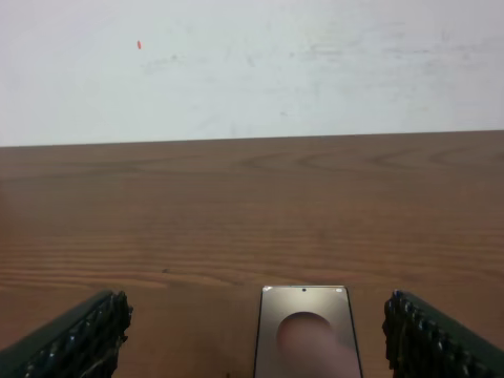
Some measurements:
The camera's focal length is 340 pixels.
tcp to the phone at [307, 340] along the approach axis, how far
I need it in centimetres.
Estimated 11.1 cm.

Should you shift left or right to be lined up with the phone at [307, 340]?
Right, judging by the image.

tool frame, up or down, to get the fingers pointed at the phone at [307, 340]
The gripper should go down.

